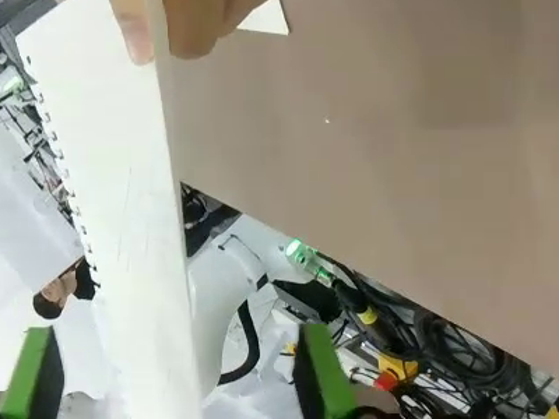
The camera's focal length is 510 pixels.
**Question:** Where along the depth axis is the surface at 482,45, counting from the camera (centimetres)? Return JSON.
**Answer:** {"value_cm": 25.0}

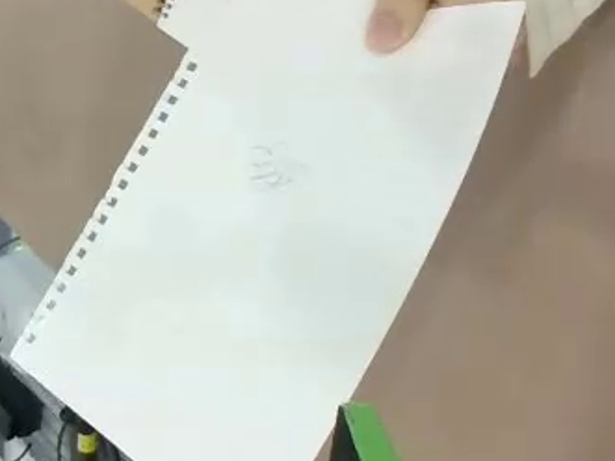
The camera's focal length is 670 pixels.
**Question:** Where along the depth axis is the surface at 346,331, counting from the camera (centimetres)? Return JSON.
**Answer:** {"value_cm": 24.4}

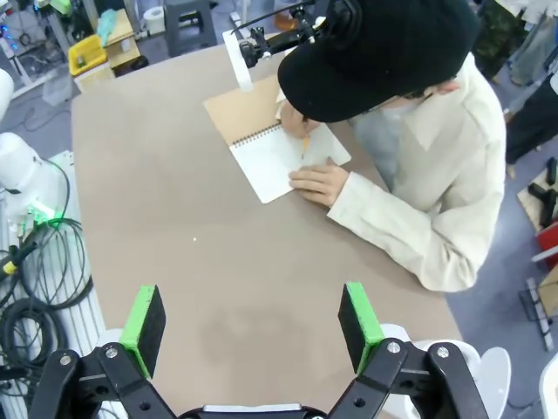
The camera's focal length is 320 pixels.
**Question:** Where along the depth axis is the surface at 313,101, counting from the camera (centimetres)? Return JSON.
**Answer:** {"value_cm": 39.6}

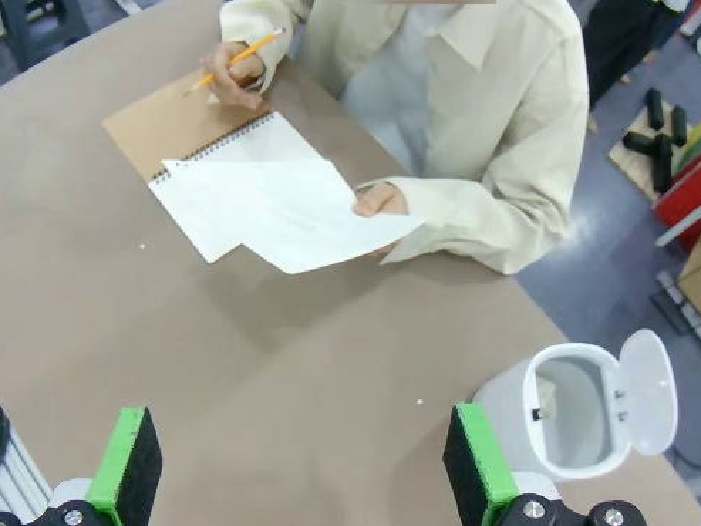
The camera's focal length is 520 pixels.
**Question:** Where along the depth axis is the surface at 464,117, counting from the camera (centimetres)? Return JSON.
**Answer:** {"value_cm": 61.3}

